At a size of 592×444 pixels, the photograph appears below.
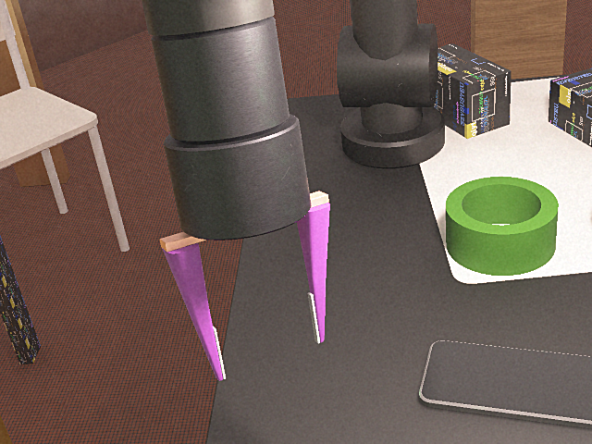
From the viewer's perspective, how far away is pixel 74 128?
2.333 meters

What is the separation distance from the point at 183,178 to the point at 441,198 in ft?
1.618

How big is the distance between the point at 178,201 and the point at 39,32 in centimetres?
378.8

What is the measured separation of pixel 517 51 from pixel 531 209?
2.537m

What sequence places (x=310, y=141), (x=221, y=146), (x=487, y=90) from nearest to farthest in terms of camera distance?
(x=221, y=146), (x=487, y=90), (x=310, y=141)

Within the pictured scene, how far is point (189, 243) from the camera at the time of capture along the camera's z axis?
1.671 ft

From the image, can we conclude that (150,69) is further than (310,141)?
Yes

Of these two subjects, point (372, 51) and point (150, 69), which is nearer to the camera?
point (372, 51)

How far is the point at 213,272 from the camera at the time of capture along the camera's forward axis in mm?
2458

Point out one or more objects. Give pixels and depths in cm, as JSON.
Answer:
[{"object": "box", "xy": [472, 92], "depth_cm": 100.5}]

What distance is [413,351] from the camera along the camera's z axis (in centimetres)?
72.0

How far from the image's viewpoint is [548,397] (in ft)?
2.124

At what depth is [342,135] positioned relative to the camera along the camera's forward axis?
3.351 feet

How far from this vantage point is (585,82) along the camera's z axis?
100.0 centimetres

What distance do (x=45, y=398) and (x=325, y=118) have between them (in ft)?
4.252

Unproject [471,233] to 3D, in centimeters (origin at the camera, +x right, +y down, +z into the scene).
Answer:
(16.6, 1.1, 78.5)

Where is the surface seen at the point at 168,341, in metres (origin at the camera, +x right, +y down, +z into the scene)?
(-0.339, 0.319, 2.211)

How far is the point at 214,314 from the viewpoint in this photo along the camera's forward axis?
2289 millimetres
